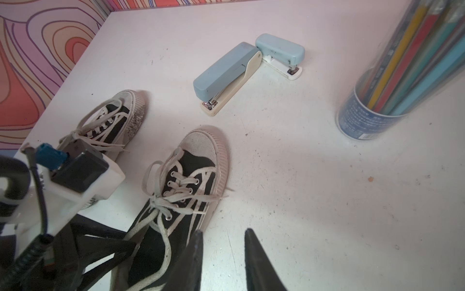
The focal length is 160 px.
Q1. What's the remaining forward stroke to the shoe @ 178,209, in centimeters?
A1. Around 10.0cm.

Q2. The shoe @ 178,209 is on the left or the right of the end effector?
A2. Left.

Q3. How far am I from the white shoelace @ 81,130, measured at the fingertips, in centimeters?
A3. Around 34.4cm.

